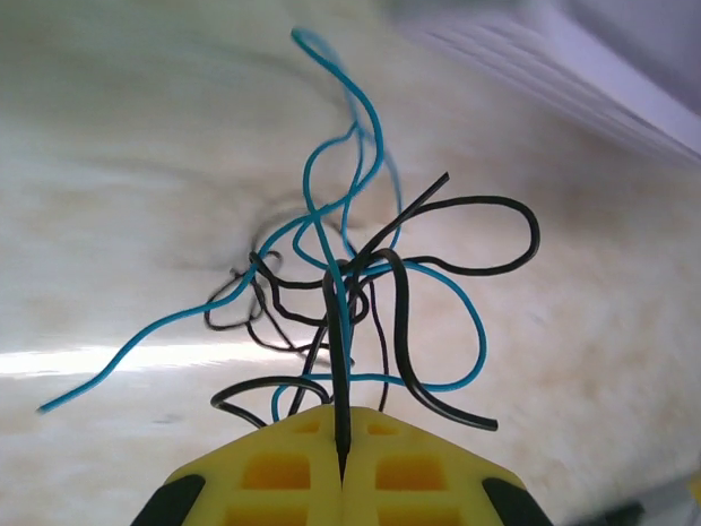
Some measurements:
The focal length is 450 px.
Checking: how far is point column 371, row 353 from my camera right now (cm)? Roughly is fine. 23 cm
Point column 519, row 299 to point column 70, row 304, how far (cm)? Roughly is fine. 24 cm
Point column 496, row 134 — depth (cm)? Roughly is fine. 23 cm
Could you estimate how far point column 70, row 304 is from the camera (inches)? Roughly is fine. 6 in
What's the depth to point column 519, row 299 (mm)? 279 mm
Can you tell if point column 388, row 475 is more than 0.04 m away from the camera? yes
